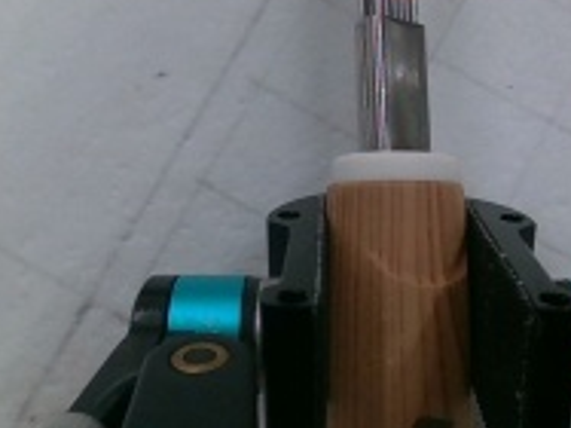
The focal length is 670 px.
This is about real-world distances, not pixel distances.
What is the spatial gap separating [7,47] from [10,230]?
0.033m

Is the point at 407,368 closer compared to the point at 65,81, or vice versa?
the point at 407,368

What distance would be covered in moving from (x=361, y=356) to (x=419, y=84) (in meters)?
0.040

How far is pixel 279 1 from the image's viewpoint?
0.395ft

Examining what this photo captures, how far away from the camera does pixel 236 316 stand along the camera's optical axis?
0.241ft

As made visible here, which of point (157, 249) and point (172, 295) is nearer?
point (172, 295)

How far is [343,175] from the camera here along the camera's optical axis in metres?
0.083

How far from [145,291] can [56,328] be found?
0.045 meters

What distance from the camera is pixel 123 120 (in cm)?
11.9

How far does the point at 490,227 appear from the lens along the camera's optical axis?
82 mm

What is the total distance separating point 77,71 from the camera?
12.1cm

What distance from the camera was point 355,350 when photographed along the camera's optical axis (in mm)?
78

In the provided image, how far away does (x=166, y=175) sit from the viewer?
117 millimetres

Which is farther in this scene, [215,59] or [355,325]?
[215,59]

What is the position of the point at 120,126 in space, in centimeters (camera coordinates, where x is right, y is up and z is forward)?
(-2.9, 1.5, 11.9)

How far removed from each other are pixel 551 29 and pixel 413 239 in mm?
62

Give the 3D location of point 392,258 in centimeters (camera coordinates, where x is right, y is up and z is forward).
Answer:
(1.3, -0.5, 7.8)

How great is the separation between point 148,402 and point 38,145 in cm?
7.3

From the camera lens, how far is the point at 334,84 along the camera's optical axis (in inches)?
4.63

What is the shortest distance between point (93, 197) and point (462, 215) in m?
0.065

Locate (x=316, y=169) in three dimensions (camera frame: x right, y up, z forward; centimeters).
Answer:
(0.6, 0.8, 11.6)
